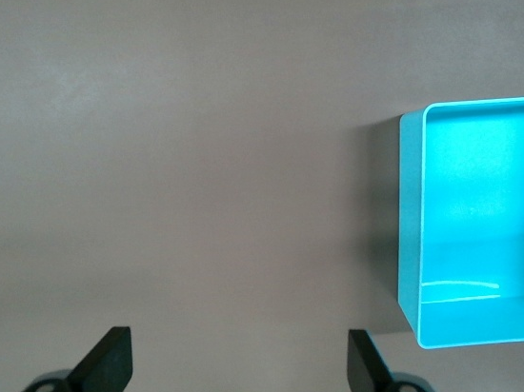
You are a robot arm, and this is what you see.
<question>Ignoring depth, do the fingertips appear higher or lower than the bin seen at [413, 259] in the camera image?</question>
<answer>The fingertips are lower in the camera image.</answer>
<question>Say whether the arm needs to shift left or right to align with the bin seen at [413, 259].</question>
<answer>Going by the photo, right.</answer>
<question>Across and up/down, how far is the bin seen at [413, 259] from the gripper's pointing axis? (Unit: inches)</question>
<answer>It's 8.2 in to the right and 2.2 in down.</answer>
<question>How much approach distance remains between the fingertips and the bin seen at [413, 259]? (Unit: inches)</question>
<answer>12.7 in.</answer>
